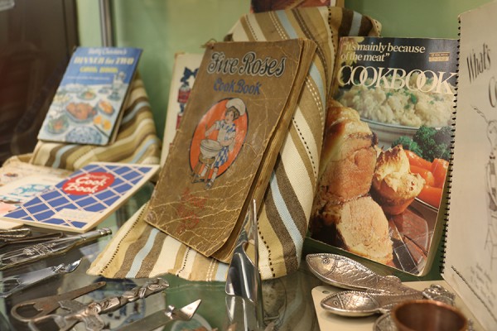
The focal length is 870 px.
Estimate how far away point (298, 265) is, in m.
0.891
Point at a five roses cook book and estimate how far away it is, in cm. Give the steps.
Pixel: (228, 141)
Edge pixels: (183, 241), (272, 42)
Apparent size = sqrt((272 - 183)**2 + (241 - 42)**2) = 218 px
Physical size ~ 24.0 cm
Distance = focal length * physical size / apparent size = 870 * 24.0 / 218 = 95.8 cm
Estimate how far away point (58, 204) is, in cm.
105.0
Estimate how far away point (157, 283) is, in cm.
86.4
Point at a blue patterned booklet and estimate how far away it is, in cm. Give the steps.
Pixel: (91, 96)
Edge pixels: (61, 141), (123, 47)
Apparent size = sqrt((123 - 61)**2 + (141 - 47)**2) = 113 px
Physical size ~ 16.3 cm
Distance = focal length * physical size / apparent size = 870 * 16.3 / 113 = 125.5 cm
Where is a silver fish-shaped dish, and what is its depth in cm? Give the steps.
Pixel: (352, 275)
Edge pixels: (306, 261), (417, 292)
Apparent size = sqrt((417 - 306)**2 + (292 - 261)**2) = 115 px
Physical size ~ 11.1 cm
Distance = focal length * physical size / apparent size = 870 * 11.1 / 115 = 84.0 cm
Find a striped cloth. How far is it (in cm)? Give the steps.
Pixel: (287, 173)
Edge pixels: (182, 277), (356, 14)
Apparent size = sqrt((356 - 182)**2 + (277 - 14)**2) = 315 px
Physical size ~ 33.0 cm
Distance = focal length * physical size / apparent size = 870 * 33.0 / 315 = 91.1 cm
